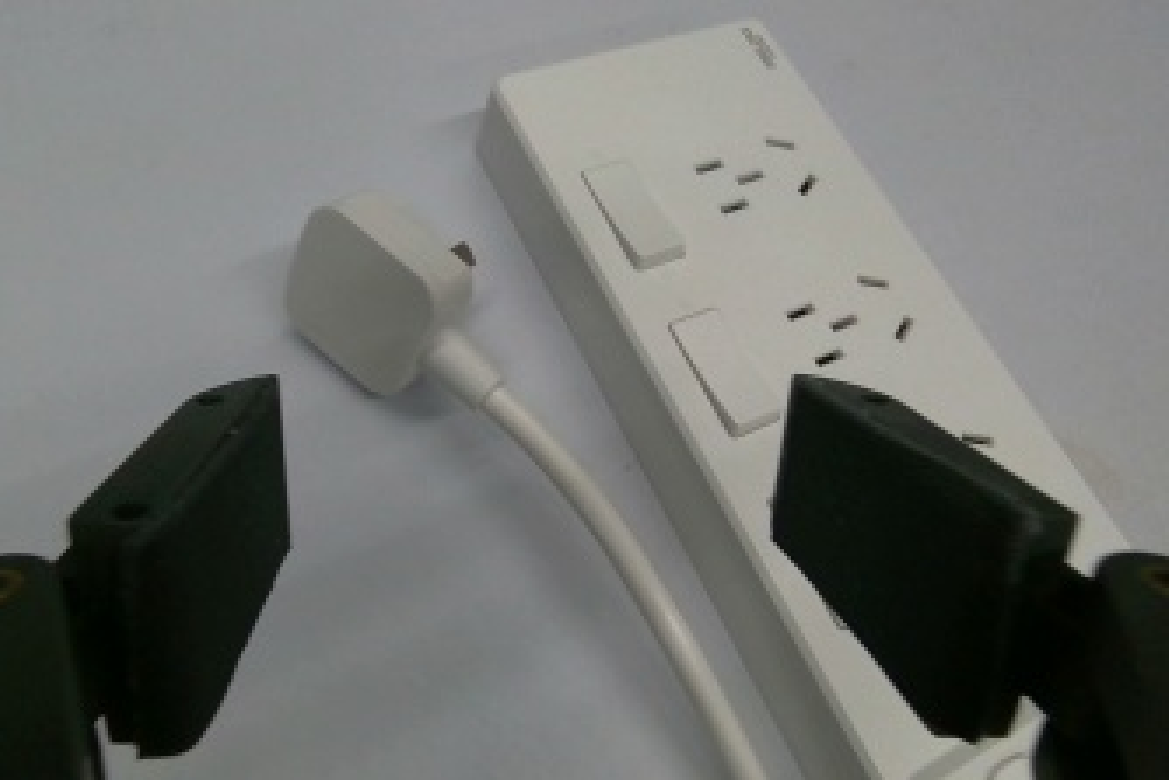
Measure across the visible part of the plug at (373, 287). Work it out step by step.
True size ≈ 5.3 cm
Opposite edges: (303, 232), (499, 384)
Apparent size = √((499 − 303)² + (384 − 232)²) = 248 px
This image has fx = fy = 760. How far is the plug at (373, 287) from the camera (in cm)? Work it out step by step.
Depth = focal length × true size / apparent size = 760 × 5.3 / 248 = 16.2 cm
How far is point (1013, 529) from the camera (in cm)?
7.1
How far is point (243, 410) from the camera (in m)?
0.092
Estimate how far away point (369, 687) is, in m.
0.158
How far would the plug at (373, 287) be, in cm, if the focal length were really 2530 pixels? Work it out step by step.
Depth = focal length × true size / apparent size = 2530 × 5.3 / 248 = 54.1 cm
